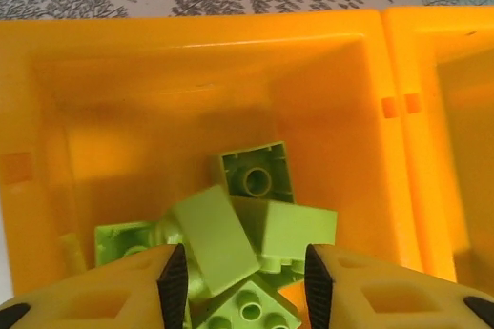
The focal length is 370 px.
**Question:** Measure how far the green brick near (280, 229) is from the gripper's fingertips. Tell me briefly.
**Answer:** Approximately 38 millimetres.

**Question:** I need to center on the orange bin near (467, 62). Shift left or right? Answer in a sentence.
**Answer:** For the orange bin near (467, 62), it's right.

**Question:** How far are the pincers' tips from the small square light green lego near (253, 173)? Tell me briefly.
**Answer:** Approximately 72 millimetres.

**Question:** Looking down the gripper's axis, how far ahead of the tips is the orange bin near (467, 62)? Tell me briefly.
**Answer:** Approx. 145 millimetres.

